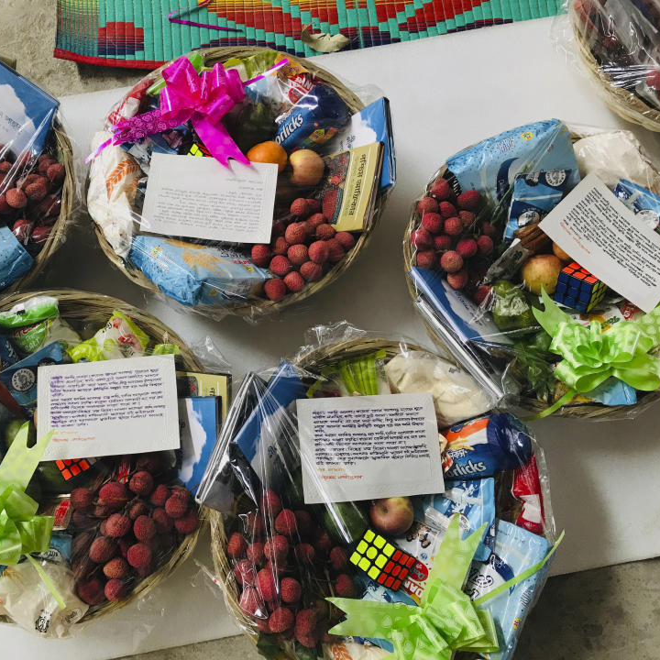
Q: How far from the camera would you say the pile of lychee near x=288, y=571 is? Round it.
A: 1.3m
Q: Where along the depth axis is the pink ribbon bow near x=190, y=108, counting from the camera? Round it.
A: 1.5m
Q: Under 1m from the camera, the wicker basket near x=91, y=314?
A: no
